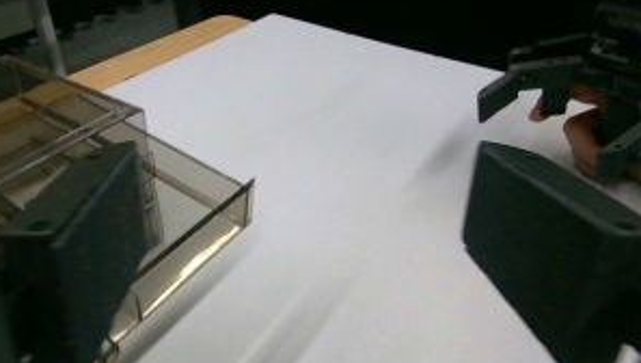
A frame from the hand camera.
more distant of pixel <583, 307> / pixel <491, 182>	pixel <491, 182>
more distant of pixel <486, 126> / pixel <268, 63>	pixel <268, 63>
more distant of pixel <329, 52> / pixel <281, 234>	pixel <329, 52>
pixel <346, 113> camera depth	48.7 centimetres
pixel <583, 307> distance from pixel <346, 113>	42.0 centimetres
